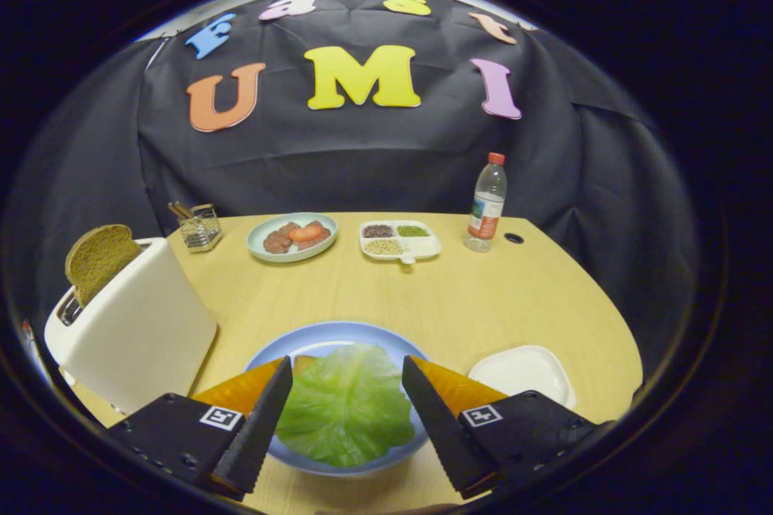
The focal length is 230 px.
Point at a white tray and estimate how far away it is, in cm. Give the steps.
Location: (421, 246)
Opposite edges: (359, 242), (439, 242)
Apparent span = 439 - 359 = 80 px
Real span ≈ 16.7 cm
Depth = focal length × real span / apparent span = 230 × 16.7 / 80 = 48.0 cm
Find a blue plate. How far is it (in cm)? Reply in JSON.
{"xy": [319, 338], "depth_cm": 26.5}
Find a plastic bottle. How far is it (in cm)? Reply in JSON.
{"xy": [492, 179], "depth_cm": 36.1}
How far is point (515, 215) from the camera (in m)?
0.739
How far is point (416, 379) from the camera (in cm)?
11.4
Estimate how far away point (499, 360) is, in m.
0.214
